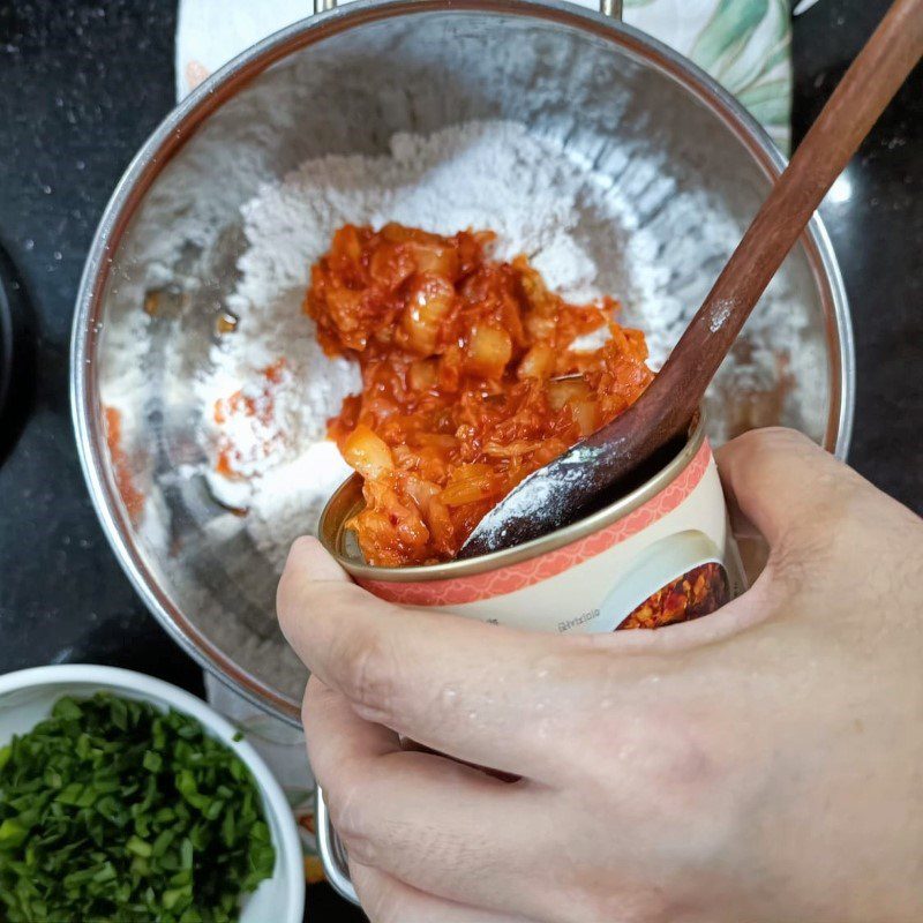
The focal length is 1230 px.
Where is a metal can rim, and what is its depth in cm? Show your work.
Pixel: (504, 556)
Endpoints: (335, 556), (695, 456)
Size in pixels = √((695 − 335)² + (556 − 456)²) = 374 px
True size ≈ 6.1 cm
Depth = focal length × true size / size in pixels = 1230 × 6.1 / 374 = 20.1 cm
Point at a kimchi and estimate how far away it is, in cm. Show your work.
Pixel: (457, 380)
Endpoints: (443, 560), (467, 231)
Size in pixels = √((467 − 443)² + (560 − 231)²) = 330 px
True size ≈ 8.5 cm
Depth = focal length × true size / size in pixels = 1230 × 8.5 / 330 = 31.7 cm
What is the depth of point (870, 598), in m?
0.20
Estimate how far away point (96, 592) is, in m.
0.34
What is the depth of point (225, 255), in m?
0.32
